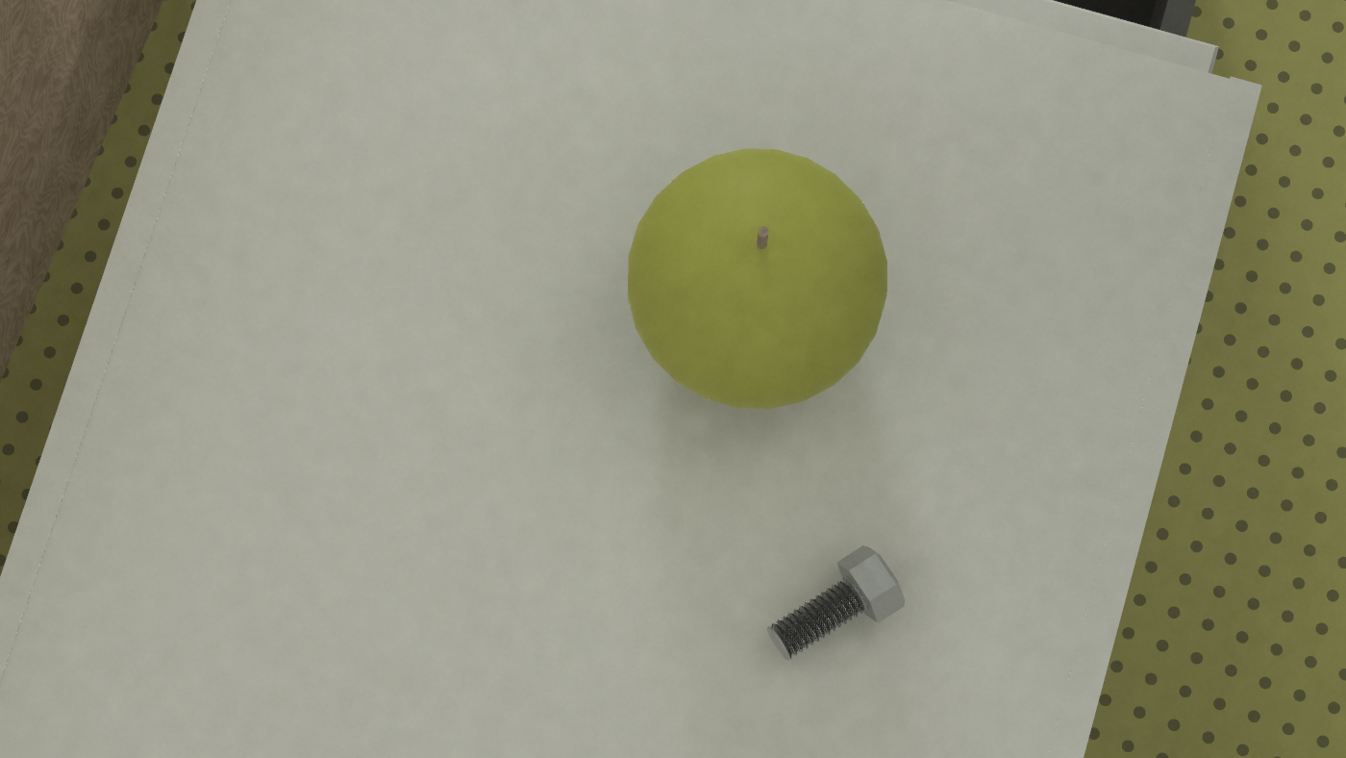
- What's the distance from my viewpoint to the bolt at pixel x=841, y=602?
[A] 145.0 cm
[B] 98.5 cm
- B
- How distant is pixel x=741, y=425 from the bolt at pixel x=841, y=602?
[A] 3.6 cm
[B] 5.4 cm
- B
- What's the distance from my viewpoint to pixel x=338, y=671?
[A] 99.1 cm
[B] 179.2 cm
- A
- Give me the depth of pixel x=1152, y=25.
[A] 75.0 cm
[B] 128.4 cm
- B
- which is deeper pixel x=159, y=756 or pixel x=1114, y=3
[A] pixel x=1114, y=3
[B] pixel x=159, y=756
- A
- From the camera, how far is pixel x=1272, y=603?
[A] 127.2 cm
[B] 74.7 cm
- A
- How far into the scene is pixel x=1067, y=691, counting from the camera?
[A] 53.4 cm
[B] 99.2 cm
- B
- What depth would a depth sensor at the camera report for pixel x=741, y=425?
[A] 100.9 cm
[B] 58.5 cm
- A
